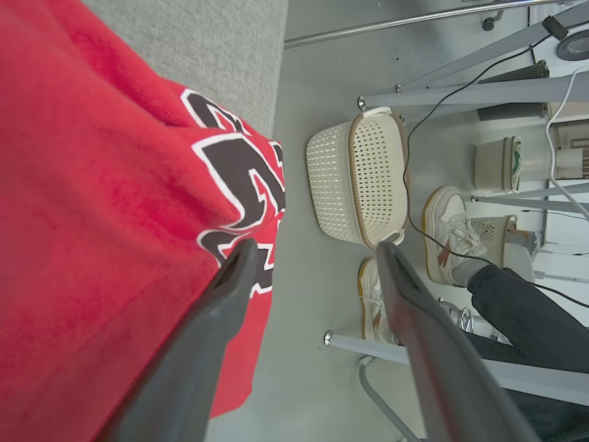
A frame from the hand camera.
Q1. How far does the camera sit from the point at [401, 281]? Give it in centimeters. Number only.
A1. 8.5

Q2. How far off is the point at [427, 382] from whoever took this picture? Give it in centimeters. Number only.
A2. 6.5

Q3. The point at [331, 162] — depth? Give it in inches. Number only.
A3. 30.5

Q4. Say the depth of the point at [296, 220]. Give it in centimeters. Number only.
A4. 83.8

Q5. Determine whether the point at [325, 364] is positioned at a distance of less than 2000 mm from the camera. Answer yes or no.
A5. yes

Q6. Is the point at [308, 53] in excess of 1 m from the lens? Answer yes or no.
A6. no

